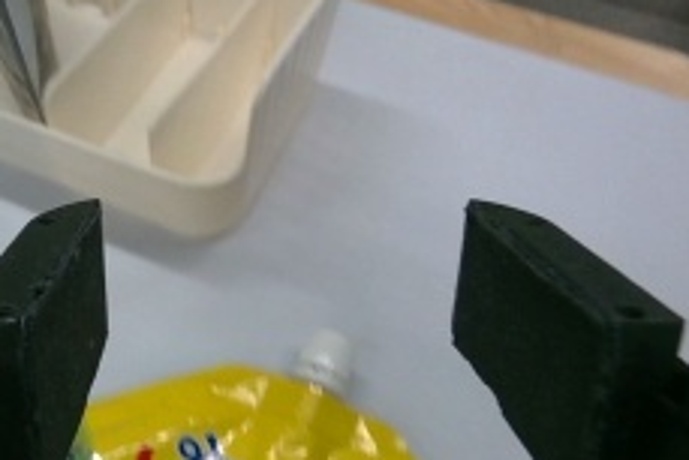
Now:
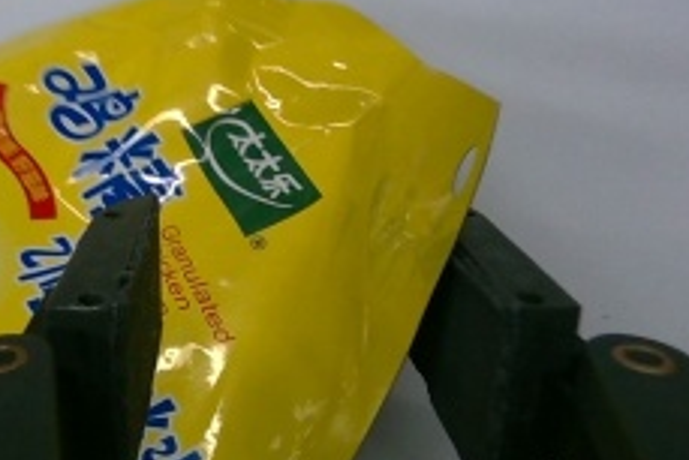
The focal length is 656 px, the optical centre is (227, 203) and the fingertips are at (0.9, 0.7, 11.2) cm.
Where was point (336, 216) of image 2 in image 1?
out of view
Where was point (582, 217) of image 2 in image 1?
out of view
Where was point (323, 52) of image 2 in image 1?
out of view
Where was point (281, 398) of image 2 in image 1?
out of view
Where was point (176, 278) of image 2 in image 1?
out of view
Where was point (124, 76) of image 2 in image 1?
[235, 452]
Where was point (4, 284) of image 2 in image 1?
out of view
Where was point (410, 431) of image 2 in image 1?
out of view
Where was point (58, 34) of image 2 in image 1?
[188, 397]
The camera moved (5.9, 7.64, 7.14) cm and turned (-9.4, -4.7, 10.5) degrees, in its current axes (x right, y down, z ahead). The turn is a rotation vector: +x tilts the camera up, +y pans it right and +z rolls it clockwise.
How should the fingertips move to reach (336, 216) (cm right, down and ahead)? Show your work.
Same point in image 1: out of view, so can't triangulate
Estimated depth ≈ 13.6 cm
Right of the camera = (x − centre x) × depth / focal length = (336 − 227) × 13.6 / 656 = 2.3 cm
Down from the camera = (y − centre y) × depth / focal length = (216 − 203) × 13.6 / 656 = 0.3 cm
Offset = (right, down, depth) − fingertips = (2.3, 0.3, 13.6) − (0.9, 0.7, 11.2) = (1.4, -0.4, 2.4) cm
Would the fingertips close on that exact spot? no
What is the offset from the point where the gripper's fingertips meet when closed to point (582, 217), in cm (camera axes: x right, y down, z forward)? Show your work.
Same point in image 1: out of view, so can't triangulate
Estimated depth ≈ 14.1 cm
Right of the camera = (x − centre x) × depth / focal length = (582 − 227) × 14.1 / 656 = 7.6 cm
Down from the camera = (y − centre y) × depth / focal length = (217 − 203) × 14.1 / 656 = 0.3 cm
Offset = (right, down, depth) − fingertips = (7.6, 0.3, 14.1) − (0.9, 0.7, 11.2) = (6.7, -0.4, 2.9) cm
Would the fingertips close on that exact spot? no
